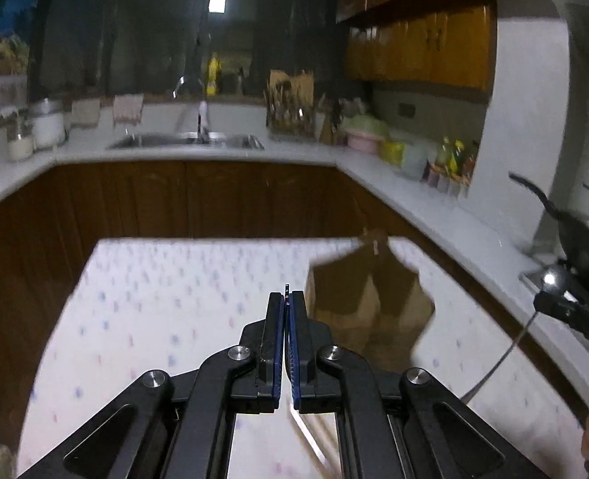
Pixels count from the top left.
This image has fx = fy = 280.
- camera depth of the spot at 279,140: 160 centimeters
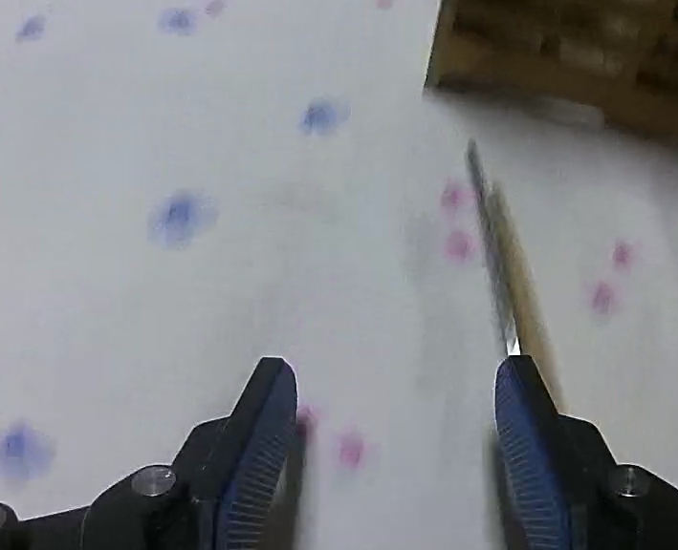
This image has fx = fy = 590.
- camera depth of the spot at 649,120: 19 centimeters
